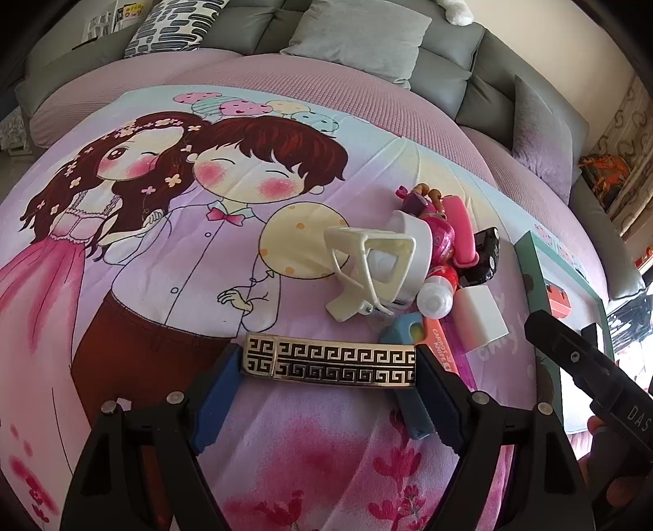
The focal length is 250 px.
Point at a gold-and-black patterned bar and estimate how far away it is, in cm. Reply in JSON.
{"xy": [331, 362], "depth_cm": 10.3}
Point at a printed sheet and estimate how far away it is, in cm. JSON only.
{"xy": [172, 253], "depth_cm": 12.9}
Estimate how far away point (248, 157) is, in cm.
18.3
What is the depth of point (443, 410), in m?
0.071
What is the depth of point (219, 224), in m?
0.149
